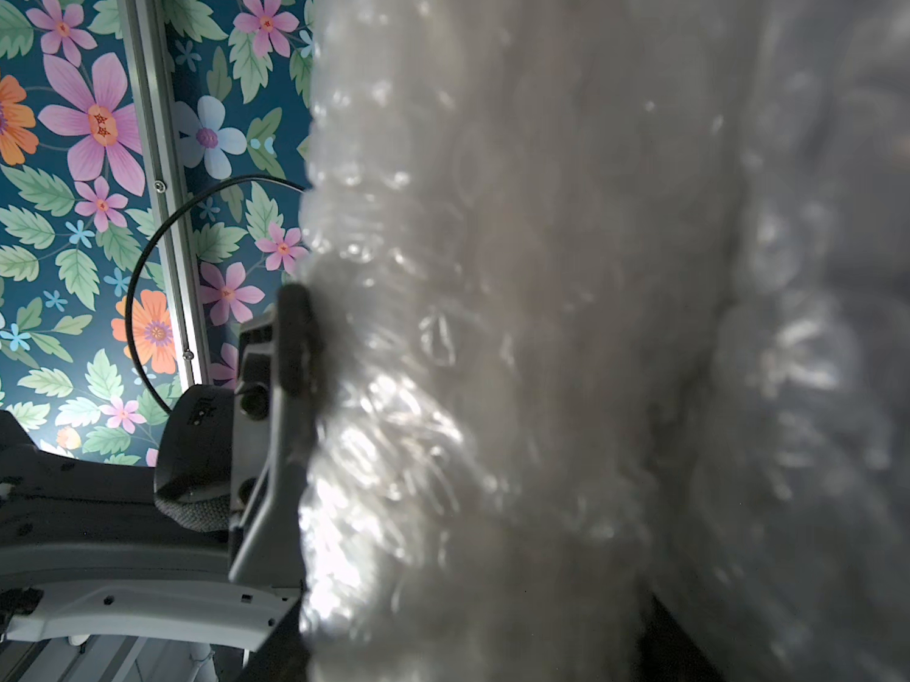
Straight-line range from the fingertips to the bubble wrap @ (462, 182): 83 mm.
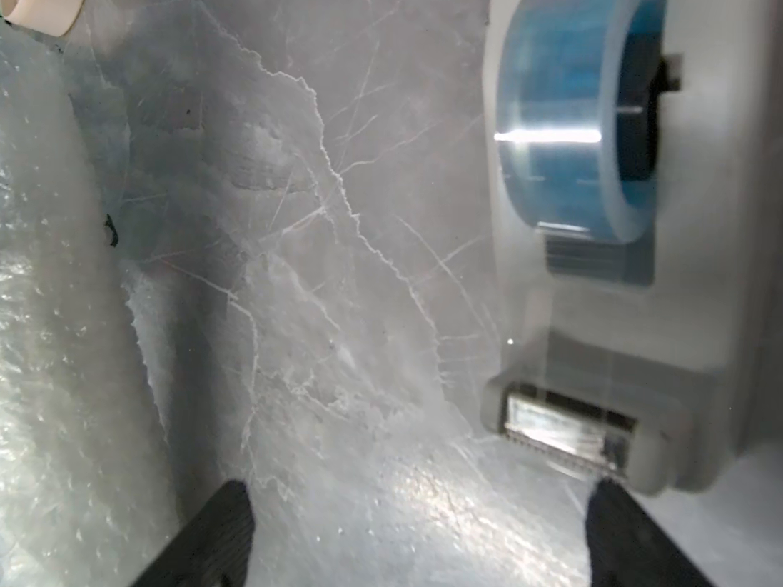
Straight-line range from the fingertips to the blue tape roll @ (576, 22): 89 mm.
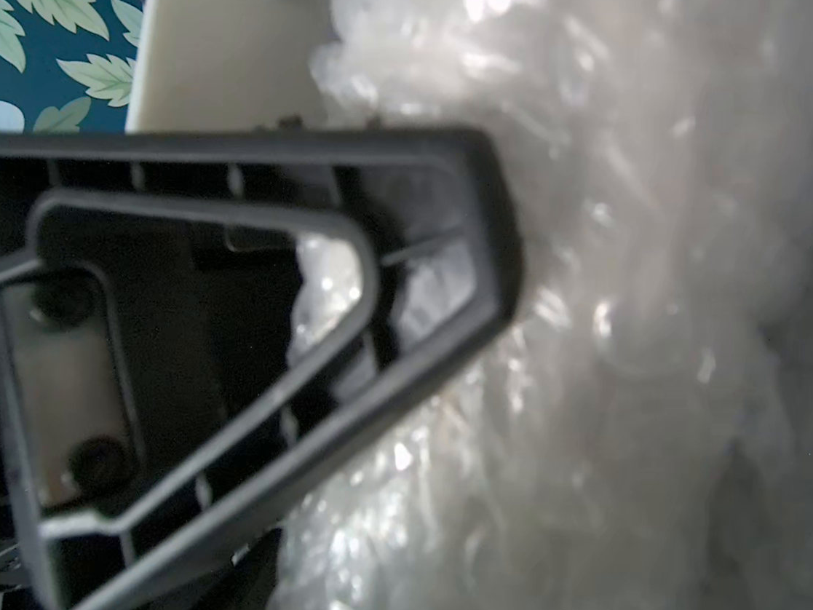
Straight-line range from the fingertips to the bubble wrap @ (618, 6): 90 mm.
